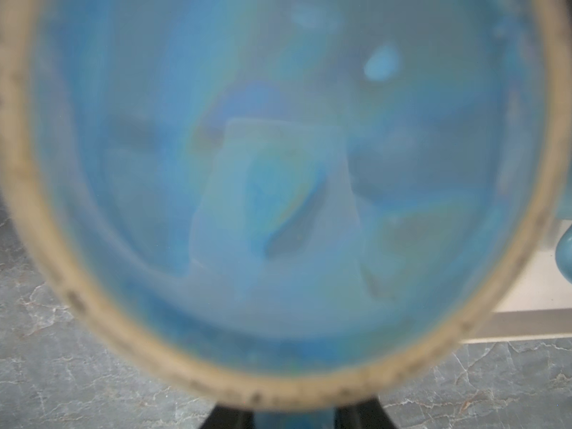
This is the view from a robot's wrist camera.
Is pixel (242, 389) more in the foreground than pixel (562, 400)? Yes.
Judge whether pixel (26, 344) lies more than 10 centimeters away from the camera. Yes.
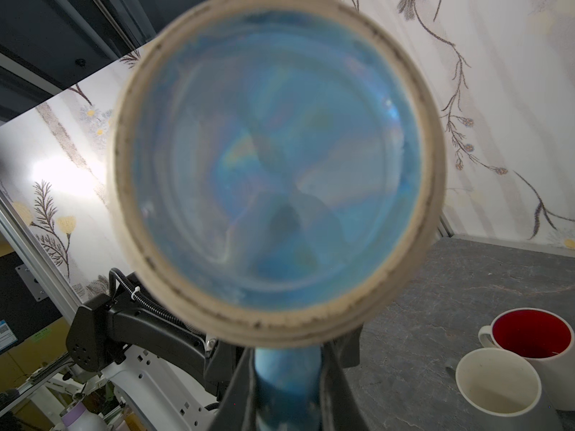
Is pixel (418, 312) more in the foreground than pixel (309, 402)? No.
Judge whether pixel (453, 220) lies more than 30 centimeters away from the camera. Yes.
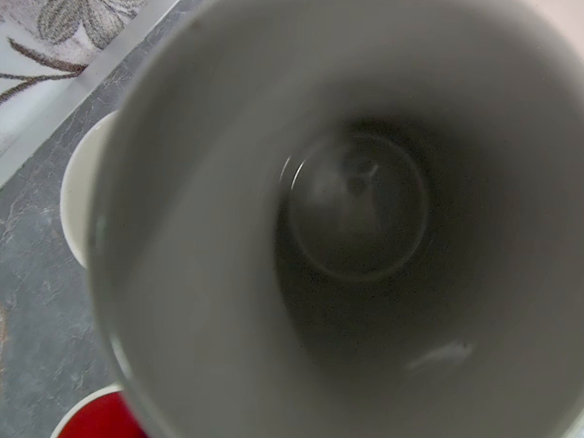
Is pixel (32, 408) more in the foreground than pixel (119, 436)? No.
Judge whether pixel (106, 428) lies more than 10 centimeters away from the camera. Yes.
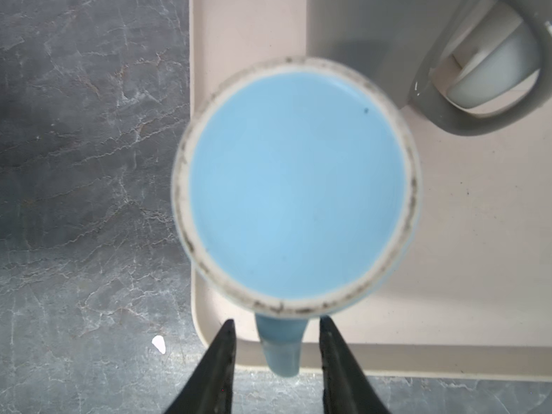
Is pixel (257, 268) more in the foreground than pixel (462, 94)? Yes.
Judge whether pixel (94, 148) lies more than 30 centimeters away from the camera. No.
